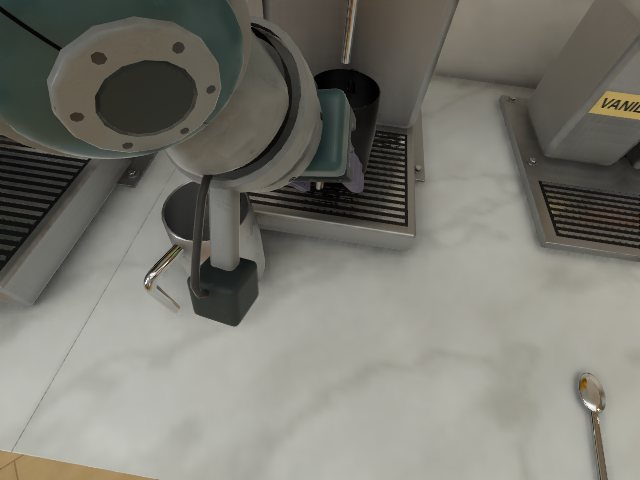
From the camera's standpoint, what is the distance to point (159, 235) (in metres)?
0.383

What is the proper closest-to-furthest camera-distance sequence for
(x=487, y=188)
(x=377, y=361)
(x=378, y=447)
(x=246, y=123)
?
(x=246, y=123) < (x=378, y=447) < (x=377, y=361) < (x=487, y=188)

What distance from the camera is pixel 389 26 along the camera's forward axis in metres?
0.358

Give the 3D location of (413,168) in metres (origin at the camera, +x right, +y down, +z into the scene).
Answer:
(0.126, -0.096, 0.424)

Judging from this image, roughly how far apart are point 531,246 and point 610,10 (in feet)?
1.000

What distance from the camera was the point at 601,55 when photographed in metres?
0.393

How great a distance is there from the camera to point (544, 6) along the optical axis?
0.514 metres

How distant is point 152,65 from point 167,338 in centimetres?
31.3

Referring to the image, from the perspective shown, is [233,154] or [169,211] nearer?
[233,154]

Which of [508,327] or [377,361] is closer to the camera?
[377,361]

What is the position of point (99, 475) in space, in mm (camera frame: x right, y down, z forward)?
(-667, 713, 955)

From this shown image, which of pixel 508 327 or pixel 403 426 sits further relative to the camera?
pixel 508 327

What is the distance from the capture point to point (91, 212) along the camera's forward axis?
1.259 feet

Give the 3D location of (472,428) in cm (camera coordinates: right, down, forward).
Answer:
(13.9, 17.2, 28.8)

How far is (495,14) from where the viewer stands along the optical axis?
532 millimetres

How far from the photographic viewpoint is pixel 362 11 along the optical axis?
35.0 cm

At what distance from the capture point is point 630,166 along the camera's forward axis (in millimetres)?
487

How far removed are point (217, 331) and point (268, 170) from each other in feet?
0.818

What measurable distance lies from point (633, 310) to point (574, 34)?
0.383 metres

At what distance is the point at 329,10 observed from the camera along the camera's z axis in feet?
1.161

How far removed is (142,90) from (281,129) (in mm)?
62

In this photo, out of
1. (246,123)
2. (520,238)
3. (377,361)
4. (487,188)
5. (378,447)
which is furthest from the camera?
(487,188)

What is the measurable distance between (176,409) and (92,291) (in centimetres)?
16.1
